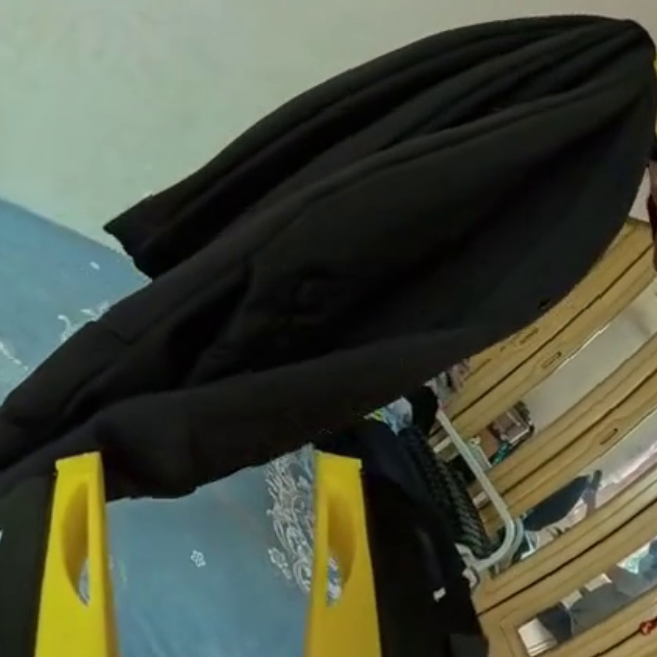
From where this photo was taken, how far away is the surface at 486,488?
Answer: Estimated at 2.28 m.
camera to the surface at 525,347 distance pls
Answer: The camera is 2.59 m from the surface at 525,347.
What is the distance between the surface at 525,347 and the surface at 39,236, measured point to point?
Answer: I'd say 2.50 m.
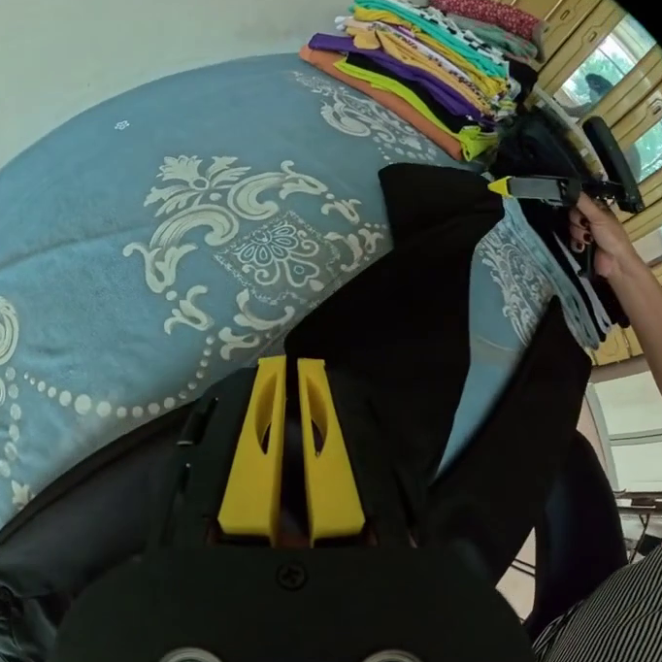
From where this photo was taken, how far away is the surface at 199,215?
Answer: Estimated at 0.38 m.
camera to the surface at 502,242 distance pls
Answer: The camera is 0.62 m from the surface at 502,242.
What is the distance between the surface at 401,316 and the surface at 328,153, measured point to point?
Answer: I'd say 0.38 m.
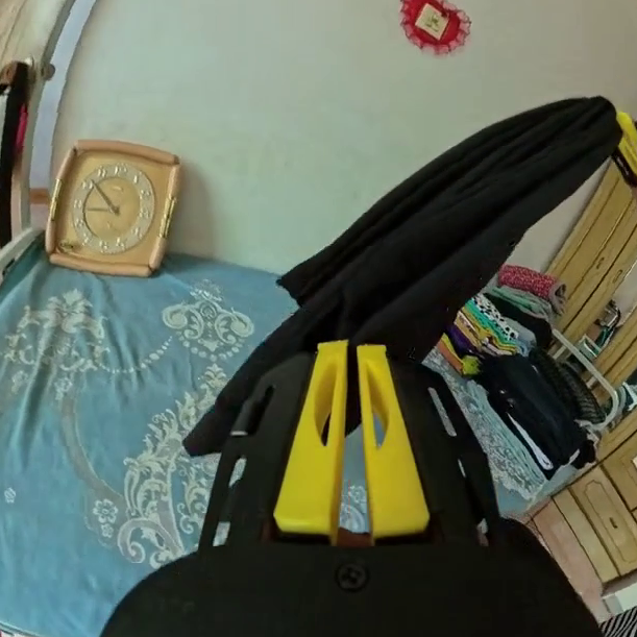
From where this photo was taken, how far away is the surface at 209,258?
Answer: Estimated at 1.41 m.
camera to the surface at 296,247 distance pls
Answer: The camera is 1.52 m from the surface at 296,247.
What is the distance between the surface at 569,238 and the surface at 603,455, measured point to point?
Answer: I'd say 1.94 m.
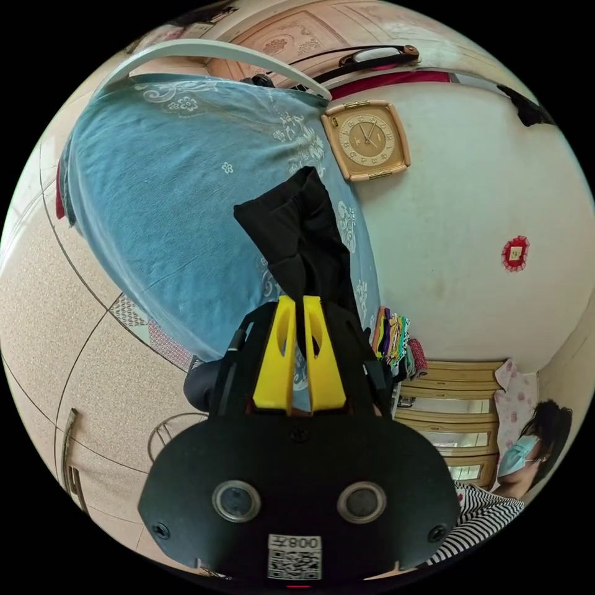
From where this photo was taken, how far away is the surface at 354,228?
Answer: Estimated at 1.11 m.
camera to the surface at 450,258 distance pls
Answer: The camera is 1.22 m from the surface at 450,258.
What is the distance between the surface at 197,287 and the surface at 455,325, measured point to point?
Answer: I'd say 2.65 m.
